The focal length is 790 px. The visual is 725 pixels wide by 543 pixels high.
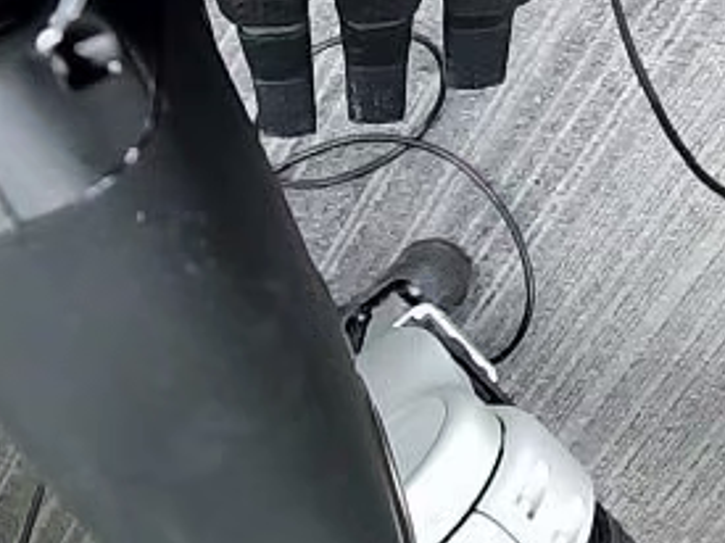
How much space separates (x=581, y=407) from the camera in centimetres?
62.9

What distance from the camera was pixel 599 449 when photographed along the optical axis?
0.633m

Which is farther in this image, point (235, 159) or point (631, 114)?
point (631, 114)

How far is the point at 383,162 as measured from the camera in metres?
0.618

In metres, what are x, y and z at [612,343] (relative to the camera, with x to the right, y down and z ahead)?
(0.188, 0.052, 0.620)

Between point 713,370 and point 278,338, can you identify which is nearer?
point 278,338

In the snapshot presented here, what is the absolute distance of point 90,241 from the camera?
6.4cm

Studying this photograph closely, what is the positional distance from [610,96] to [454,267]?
0.169 m

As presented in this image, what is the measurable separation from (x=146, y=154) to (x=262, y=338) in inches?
0.91

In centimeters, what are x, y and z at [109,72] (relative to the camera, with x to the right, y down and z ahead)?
(-2.0, -1.6, 6.1)

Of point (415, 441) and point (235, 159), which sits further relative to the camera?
point (415, 441)

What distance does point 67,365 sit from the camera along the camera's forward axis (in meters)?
0.070

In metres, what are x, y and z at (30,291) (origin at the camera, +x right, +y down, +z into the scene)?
(-0.028, 0.002, 0.065)

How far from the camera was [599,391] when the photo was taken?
626 millimetres

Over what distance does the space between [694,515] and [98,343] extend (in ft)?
2.136

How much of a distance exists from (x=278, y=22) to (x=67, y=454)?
3.13 inches

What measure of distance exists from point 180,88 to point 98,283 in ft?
0.061

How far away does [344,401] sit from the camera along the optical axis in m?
0.093

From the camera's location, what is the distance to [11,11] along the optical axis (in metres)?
0.058

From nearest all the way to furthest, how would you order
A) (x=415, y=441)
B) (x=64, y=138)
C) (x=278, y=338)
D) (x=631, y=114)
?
(x=64, y=138), (x=278, y=338), (x=415, y=441), (x=631, y=114)

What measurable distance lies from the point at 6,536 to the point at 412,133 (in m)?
0.494

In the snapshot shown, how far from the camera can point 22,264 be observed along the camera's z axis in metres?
0.063

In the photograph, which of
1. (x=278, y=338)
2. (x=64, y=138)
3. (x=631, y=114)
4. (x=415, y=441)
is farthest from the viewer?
(x=631, y=114)
